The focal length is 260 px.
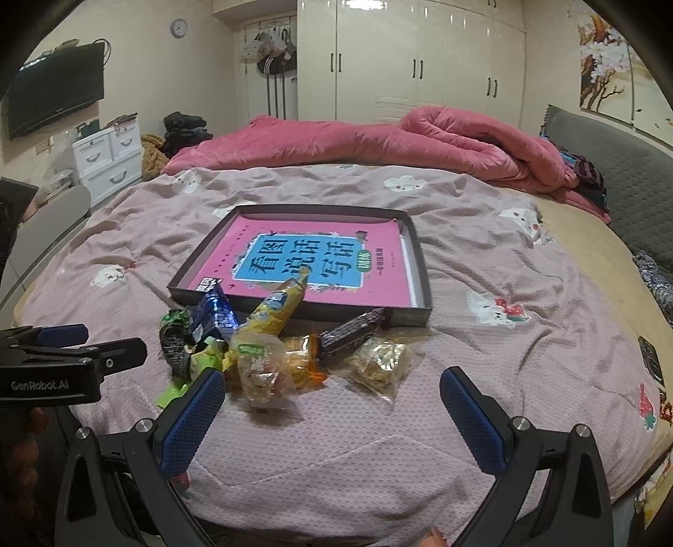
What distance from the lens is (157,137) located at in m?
1.28

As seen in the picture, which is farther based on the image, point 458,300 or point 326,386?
point 458,300

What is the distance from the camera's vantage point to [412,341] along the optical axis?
24.9 centimetres

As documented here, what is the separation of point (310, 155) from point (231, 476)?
31.79 inches

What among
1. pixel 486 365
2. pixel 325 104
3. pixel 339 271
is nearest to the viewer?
pixel 486 365

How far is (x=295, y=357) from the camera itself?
0.21 m

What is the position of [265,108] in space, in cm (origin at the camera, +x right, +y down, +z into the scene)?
(-88.5, -242.8, 265.4)

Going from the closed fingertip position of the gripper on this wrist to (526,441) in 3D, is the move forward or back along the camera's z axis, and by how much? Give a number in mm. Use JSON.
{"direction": "back", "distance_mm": 77}

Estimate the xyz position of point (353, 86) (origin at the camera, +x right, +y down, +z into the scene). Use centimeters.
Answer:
(19.9, -204.6, 193.4)

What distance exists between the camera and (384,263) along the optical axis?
0.34m

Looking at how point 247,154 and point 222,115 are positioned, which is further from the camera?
point 222,115

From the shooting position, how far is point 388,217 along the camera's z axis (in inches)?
16.23

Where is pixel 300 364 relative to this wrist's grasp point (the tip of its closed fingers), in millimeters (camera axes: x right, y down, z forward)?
(-29, 21, 79)

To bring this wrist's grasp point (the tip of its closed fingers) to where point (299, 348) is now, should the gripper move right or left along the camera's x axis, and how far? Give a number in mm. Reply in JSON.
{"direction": "left", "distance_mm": 30}

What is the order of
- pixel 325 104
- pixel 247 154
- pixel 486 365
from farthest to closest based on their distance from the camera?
pixel 325 104, pixel 247 154, pixel 486 365

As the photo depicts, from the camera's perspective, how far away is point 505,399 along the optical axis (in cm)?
18.0

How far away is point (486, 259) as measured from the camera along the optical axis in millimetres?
343

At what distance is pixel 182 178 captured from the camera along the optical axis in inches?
21.99

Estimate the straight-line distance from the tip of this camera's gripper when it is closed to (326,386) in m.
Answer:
0.10

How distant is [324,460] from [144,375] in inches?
7.91

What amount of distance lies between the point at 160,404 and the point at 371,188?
20.70 inches

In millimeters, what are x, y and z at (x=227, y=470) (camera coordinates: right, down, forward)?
(-83, 138, 156)

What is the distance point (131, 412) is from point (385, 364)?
0.26 m

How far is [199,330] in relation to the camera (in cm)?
22.7

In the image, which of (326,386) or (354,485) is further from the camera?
(326,386)

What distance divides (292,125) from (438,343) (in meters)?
1.04

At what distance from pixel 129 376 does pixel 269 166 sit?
0.71m
